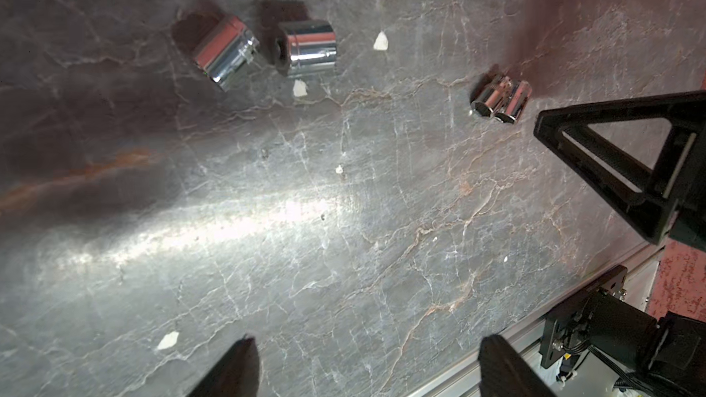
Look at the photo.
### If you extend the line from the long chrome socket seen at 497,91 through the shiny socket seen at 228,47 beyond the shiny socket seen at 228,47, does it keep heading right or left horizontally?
left

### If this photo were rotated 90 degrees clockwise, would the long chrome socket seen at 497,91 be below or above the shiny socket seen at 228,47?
below

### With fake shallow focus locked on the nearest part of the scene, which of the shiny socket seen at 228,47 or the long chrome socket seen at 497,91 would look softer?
the long chrome socket

